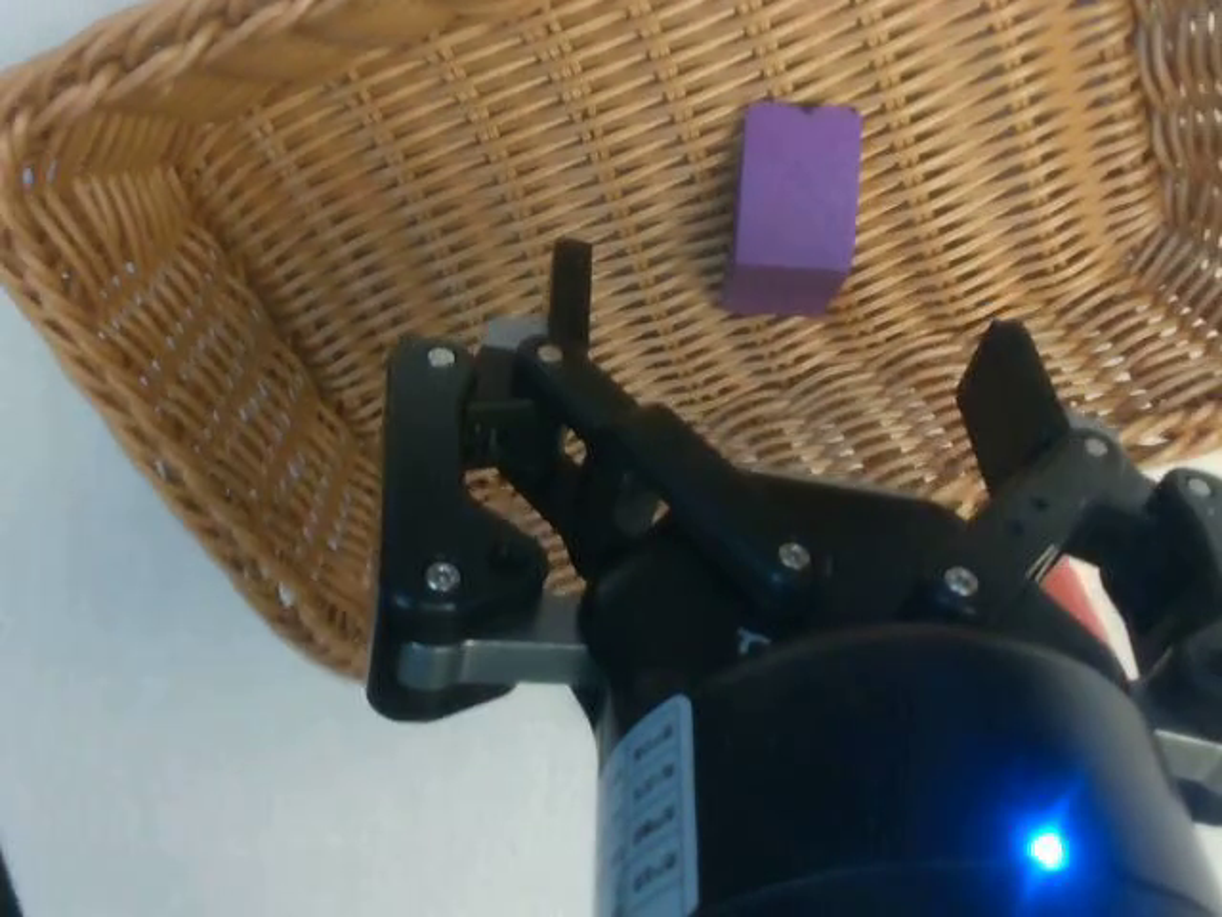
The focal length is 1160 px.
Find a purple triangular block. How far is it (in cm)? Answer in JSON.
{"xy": [793, 205], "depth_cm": 29.2}
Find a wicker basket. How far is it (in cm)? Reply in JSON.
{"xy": [230, 363], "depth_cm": 31.9}
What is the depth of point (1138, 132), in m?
0.31
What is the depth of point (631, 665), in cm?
13.4
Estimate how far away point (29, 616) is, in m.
0.41
